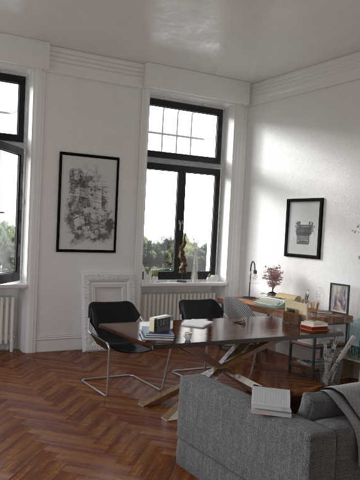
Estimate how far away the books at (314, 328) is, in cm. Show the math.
Edges: (300, 327), (327, 330)
Actual span ≈ 28.0 cm
Span in the image = √((327 - 300)² + (330 - 327)²) = 27 px
Focal length ≈ 550 px
Distance from the camera = focal length · actual span / span in the image = 550 · 28.0 / 27 = 570.4 cm
